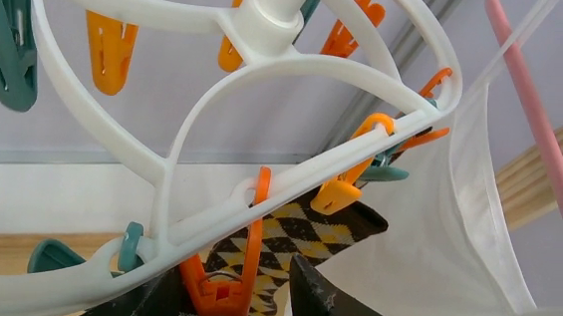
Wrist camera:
If the robot picked up the white cloth garment at column 441, row 275 and carried it to the orange clothespin at column 112, row 76, would that object end up farther from the camera or closer to it than where it started? Format: JSON

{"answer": "closer"}

Which sideways move, left or right, gets the gripper away from the white cloth garment at column 441, row 275? Format: JSON

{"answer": "left"}

Pretend the robot grabs the white cloth garment at column 441, row 275 and brings it to the orange clothespin at column 112, row 76. Does the gripper carry it left or right in the frame? Format: JSON

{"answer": "left"}

On screen, relative to the orange clothespin at column 112, row 76, is the white cloth garment at column 441, row 275 up or down? Format: JSON

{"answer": "down"}

